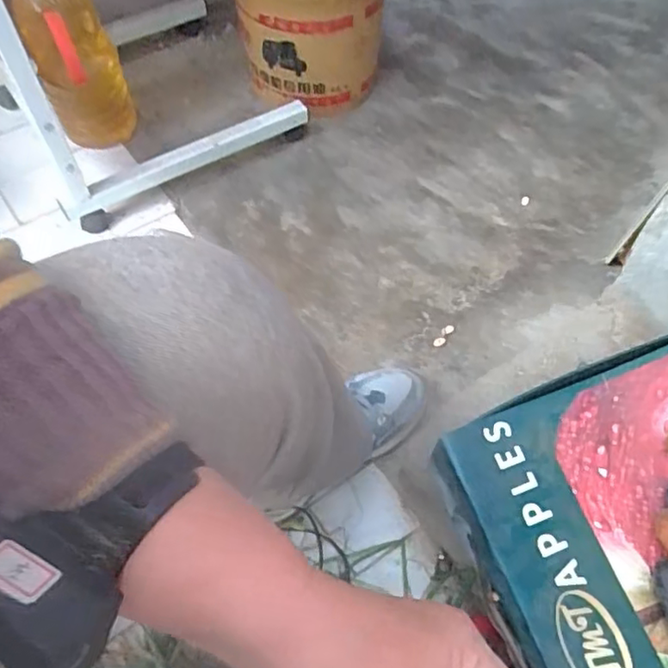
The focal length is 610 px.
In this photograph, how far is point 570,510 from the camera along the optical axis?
42.9 cm

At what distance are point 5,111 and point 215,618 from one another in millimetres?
1109

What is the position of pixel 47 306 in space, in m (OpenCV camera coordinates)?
(-0.113, -0.009, 0.256)

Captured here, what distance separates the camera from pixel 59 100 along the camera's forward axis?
38.38 inches

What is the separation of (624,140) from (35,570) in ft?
3.525

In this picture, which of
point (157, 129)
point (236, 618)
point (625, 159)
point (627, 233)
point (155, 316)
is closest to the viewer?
point (236, 618)

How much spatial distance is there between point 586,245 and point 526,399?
53.0cm

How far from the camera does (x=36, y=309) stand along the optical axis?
25.1cm

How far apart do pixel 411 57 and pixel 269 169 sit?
420 mm

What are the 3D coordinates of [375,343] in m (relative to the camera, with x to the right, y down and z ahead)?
(0.059, 0.017, 0.843)

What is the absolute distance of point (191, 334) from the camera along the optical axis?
310 millimetres

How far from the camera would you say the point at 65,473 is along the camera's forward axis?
0.224 meters

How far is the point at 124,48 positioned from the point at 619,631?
1206 millimetres

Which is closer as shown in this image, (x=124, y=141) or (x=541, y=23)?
(x=124, y=141)

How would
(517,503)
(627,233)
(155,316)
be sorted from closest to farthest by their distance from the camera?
(155,316)
(517,503)
(627,233)

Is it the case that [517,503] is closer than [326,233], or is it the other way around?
[517,503]

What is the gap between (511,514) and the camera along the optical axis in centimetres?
42.4

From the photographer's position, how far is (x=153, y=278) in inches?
12.42

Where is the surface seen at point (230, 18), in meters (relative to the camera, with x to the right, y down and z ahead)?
(-0.180, -0.552, 1.177)

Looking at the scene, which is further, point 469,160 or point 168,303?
point 469,160

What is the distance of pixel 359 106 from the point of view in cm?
110.7

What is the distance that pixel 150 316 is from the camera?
306 millimetres

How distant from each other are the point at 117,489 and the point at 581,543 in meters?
0.333
